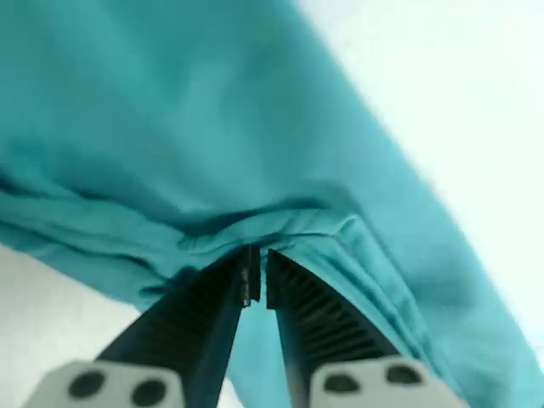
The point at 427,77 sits 130 millimetres from the camera.
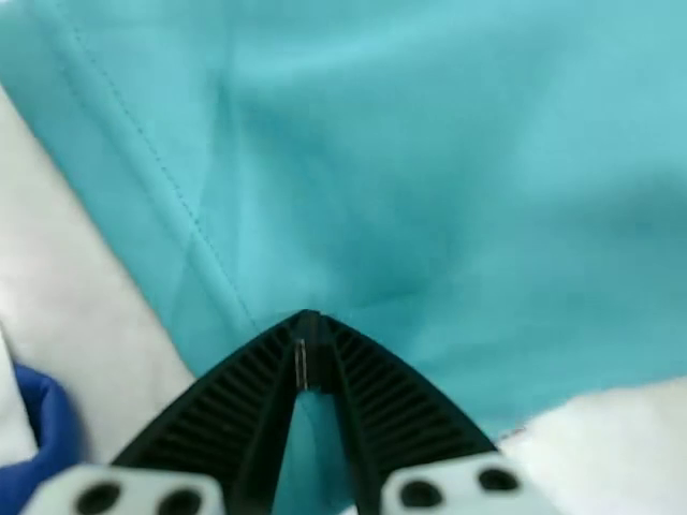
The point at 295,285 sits 123 millimetres from the camera.
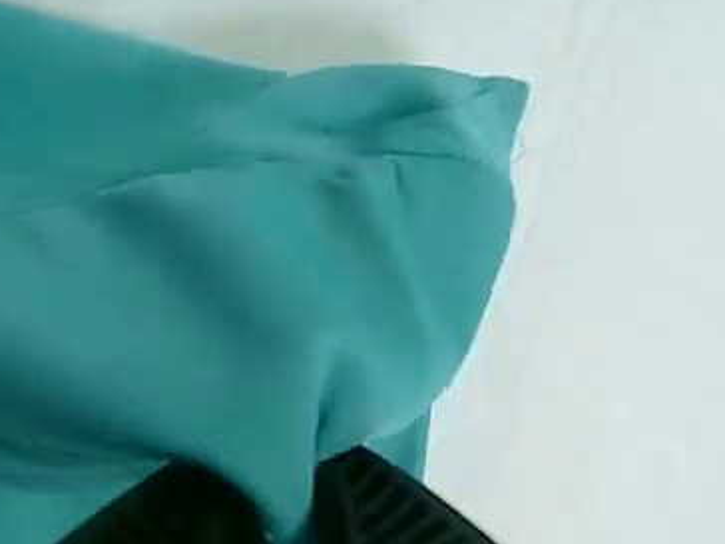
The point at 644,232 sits 240 millimetres from the camera.
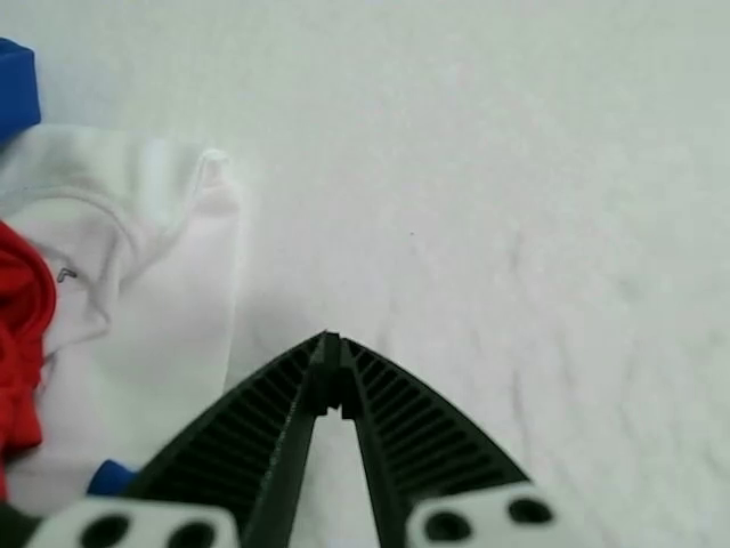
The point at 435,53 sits 183 millimetres from the camera.
